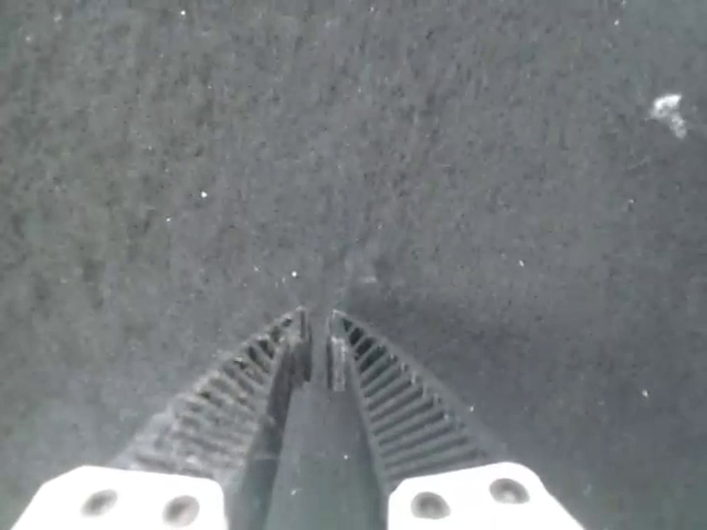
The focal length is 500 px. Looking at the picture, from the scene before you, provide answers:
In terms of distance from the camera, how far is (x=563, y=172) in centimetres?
13.4

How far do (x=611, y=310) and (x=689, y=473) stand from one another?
0.149 feet

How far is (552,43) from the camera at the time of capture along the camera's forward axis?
0.136m

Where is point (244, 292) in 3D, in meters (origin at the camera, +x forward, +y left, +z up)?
(0.137, 0.028, -0.009)

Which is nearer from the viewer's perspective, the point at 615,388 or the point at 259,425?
the point at 259,425

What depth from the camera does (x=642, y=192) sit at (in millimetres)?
133

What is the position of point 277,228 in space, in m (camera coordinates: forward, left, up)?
(0.137, 0.019, 0.008)

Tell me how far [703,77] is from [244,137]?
0.125 metres

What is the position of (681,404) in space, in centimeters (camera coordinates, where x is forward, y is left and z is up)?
(12.8, -8.5, -3.8)

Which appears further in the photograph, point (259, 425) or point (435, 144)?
point (435, 144)

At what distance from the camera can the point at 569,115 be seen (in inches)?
5.30

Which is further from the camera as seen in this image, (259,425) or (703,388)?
(703,388)

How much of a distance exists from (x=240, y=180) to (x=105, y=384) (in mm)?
67

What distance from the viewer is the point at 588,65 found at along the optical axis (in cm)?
13.5

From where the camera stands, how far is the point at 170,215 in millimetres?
139

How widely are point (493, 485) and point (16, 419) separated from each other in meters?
0.129

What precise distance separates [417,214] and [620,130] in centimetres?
5.8

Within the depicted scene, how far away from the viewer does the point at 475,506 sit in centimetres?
7.3

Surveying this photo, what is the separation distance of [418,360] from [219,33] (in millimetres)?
105

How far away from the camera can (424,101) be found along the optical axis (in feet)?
0.448

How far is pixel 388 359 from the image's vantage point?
111 millimetres
